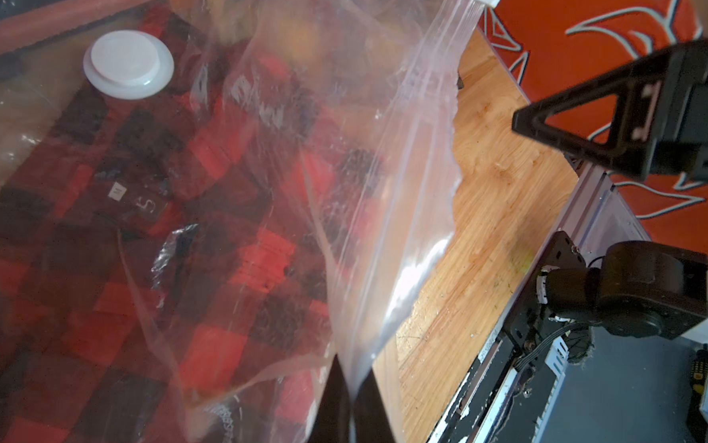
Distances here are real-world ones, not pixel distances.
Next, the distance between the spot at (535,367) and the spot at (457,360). Looks like 0.128 metres.
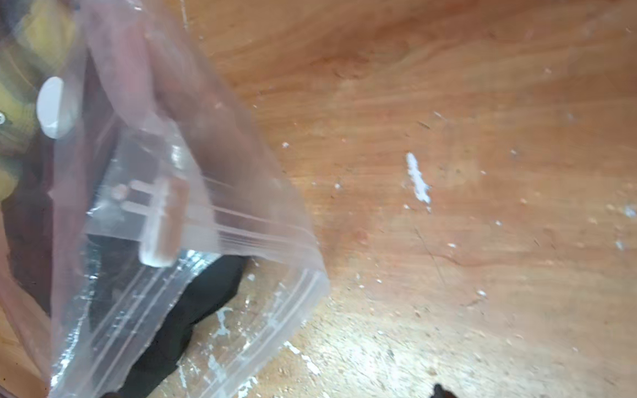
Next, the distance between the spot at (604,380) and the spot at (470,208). Looks like 0.094 metres.
